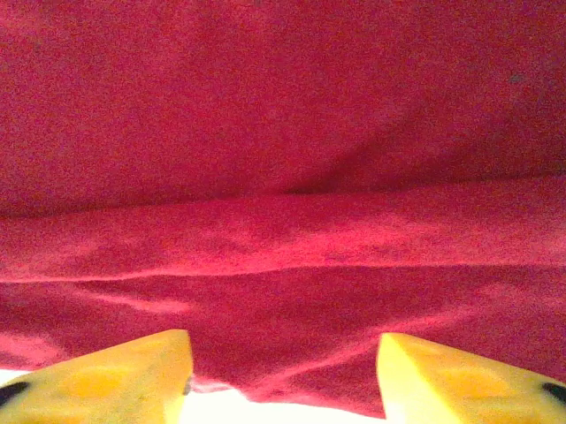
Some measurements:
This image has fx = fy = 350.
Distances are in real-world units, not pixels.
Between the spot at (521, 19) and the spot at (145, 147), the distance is 12.2 cm.
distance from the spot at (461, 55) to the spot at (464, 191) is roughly 3.9 cm
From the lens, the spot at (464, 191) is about 10.2 cm away.
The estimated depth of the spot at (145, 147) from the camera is 12.7 cm.
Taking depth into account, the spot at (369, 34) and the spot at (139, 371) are 10.4 cm apart.
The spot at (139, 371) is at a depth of 6.8 cm.
